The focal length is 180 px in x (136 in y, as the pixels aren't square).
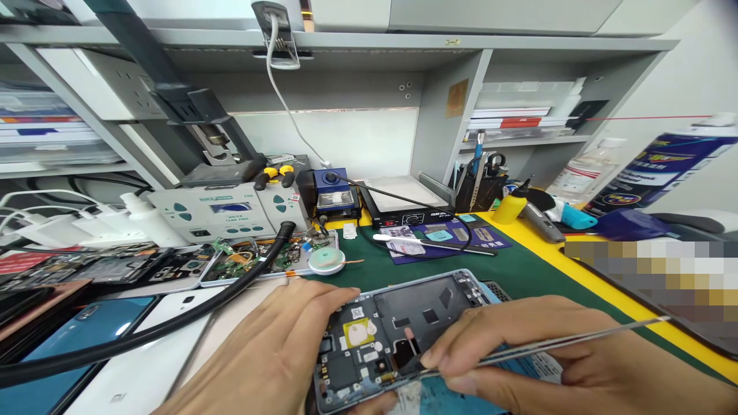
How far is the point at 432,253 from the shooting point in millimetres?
285

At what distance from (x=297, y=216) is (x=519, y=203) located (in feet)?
1.27

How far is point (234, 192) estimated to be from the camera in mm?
258

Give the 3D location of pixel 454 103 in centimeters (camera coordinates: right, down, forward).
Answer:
(15.4, -24.1, 32.2)

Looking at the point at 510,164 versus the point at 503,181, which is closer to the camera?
the point at 503,181

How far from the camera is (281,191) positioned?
10.54 inches

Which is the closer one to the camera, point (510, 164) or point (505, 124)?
point (505, 124)

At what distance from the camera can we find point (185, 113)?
0.761 feet

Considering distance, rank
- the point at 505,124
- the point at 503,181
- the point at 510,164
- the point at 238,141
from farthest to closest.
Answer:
the point at 510,164
the point at 503,181
the point at 505,124
the point at 238,141

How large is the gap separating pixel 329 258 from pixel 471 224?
0.899 feet

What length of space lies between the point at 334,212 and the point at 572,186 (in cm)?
51.2

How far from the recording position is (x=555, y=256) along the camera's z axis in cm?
29.3

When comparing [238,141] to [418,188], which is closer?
[238,141]

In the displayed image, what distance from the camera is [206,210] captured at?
0.878ft

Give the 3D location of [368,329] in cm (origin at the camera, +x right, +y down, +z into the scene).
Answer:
(0.2, 12.8, 14.6)

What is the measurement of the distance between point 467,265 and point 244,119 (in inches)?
23.87

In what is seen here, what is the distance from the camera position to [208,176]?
263 mm

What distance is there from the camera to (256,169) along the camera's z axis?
0.31m

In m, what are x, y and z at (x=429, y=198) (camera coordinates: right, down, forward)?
(0.124, -0.023, 0.358)

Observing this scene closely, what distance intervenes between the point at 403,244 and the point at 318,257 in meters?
0.14

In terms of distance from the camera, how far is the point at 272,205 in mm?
279

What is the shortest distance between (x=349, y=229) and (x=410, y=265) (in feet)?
0.44

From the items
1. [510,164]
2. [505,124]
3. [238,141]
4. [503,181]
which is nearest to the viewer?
[238,141]
